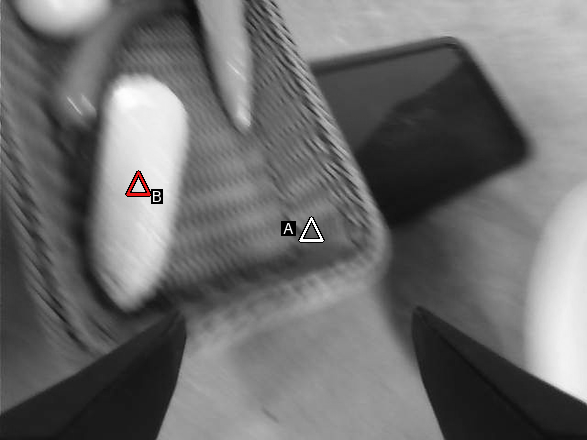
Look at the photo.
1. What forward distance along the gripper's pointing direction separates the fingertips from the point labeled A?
approximately 175 mm
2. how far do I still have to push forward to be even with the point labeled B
approximately 124 mm
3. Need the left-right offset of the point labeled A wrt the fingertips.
7 mm right
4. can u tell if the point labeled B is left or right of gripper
left
